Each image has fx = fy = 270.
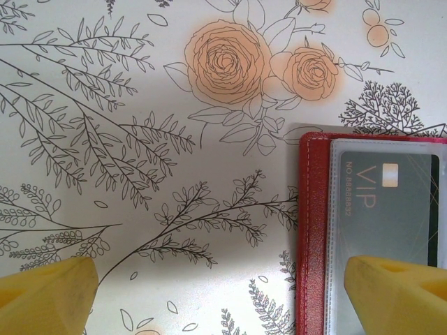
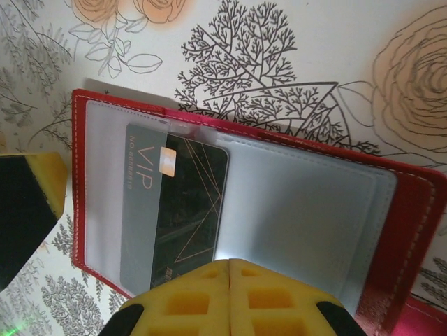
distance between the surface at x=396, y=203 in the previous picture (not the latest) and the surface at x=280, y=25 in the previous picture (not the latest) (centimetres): 10
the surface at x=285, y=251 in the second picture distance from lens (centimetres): 10
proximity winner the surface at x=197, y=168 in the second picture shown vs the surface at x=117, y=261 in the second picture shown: surface at x=197, y=168 in the second picture shown
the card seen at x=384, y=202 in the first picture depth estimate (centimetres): 13
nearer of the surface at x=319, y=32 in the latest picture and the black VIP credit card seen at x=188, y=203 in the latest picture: surface at x=319, y=32 in the latest picture
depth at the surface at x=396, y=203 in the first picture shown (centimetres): 13
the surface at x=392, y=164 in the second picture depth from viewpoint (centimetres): 8
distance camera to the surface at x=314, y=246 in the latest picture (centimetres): 10
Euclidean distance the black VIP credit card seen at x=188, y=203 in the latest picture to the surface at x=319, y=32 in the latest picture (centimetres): 8
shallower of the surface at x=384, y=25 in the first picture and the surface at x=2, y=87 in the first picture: surface at x=2, y=87 in the first picture
